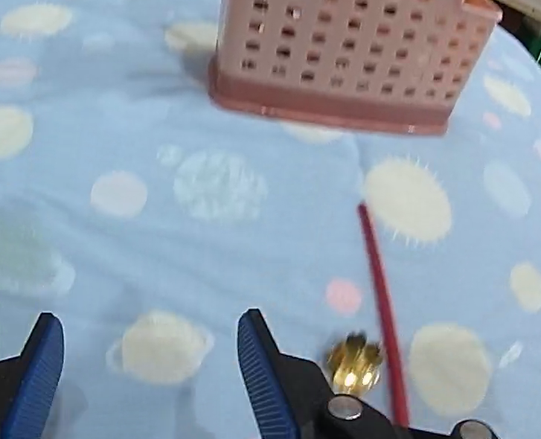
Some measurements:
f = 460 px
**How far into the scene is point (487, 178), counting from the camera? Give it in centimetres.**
31.6 centimetres

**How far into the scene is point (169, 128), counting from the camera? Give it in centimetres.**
26.8 centimetres

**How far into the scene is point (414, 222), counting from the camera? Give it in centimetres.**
27.0 centimetres

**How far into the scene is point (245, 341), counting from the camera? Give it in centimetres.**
11.9 centimetres

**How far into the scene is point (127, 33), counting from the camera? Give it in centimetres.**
32.6 centimetres

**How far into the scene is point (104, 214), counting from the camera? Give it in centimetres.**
21.9 centimetres

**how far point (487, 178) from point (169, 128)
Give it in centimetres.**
23.3 centimetres

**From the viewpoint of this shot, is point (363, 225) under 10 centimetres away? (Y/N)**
N

